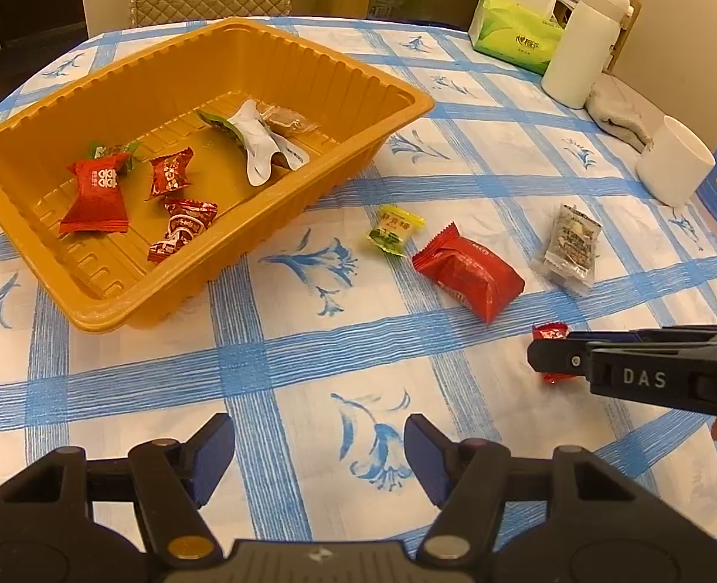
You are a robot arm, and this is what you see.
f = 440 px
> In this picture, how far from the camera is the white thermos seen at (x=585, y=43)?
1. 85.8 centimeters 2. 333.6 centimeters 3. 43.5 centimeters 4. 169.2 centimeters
3.
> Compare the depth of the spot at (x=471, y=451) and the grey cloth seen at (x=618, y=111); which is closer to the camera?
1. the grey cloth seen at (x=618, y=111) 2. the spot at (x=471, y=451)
2.
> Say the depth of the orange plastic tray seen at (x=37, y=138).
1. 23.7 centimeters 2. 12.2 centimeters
1.
